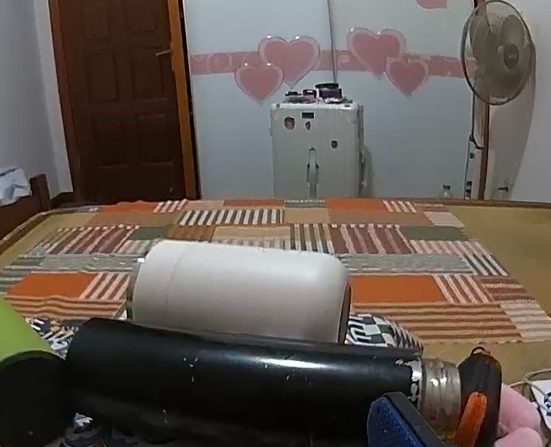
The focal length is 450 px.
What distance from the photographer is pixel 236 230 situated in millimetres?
1156

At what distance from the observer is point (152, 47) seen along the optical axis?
2595mm

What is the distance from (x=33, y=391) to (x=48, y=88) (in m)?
2.94

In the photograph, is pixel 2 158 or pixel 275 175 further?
pixel 2 158

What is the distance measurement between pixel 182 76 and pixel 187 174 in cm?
49.3

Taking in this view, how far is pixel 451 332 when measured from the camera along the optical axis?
0.68 metres

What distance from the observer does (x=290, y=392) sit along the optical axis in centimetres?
19.9

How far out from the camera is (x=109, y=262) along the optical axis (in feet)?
3.18

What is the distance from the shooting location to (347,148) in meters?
1.81

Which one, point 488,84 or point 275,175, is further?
point 275,175

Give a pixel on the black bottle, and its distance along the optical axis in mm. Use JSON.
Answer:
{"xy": [233, 386], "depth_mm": 203}

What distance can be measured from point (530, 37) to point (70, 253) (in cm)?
190.6

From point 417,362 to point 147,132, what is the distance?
277.6 cm

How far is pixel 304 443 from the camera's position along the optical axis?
7.84 inches

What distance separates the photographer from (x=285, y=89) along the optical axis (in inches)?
83.85

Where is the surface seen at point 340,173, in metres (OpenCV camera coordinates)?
(0.270, -0.207, 1.842)

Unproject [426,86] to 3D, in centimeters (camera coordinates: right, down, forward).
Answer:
(77.6, -68.5, 210.6)

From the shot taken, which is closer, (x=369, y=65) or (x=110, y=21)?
(x=369, y=65)
